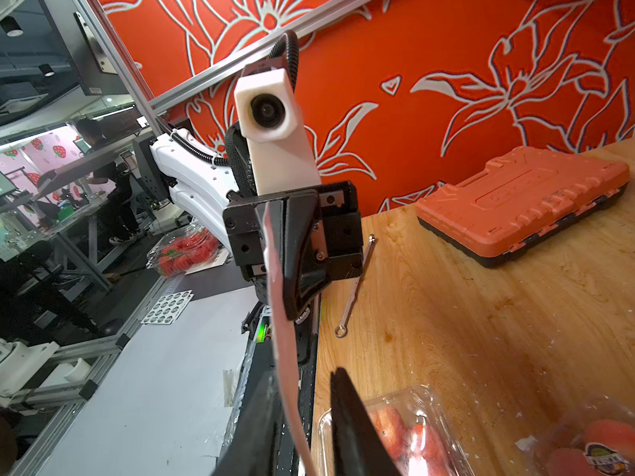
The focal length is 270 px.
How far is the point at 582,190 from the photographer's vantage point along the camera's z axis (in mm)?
434

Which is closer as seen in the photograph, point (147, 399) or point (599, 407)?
point (599, 407)

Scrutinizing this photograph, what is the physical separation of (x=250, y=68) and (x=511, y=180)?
0.528m

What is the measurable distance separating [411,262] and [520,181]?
0.771 ft

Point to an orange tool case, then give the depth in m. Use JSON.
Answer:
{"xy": [522, 201], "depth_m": 0.458}

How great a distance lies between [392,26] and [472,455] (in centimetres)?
65.5

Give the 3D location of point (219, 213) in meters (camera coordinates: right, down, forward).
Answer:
(-0.145, -0.034, 0.388)

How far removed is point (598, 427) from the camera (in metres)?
0.241

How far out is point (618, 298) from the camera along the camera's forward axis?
1.145 ft

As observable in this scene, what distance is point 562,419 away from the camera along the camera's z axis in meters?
0.262

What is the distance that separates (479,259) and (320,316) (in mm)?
283

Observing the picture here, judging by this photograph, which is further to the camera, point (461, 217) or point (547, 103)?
point (547, 103)

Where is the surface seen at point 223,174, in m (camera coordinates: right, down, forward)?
(-0.136, -0.085, 0.376)

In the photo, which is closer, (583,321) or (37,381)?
(583,321)

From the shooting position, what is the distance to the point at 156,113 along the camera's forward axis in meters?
0.622

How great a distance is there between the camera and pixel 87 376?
595mm

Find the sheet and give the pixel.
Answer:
(283, 329)

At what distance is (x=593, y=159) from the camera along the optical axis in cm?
47.3

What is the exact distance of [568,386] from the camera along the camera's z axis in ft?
0.982
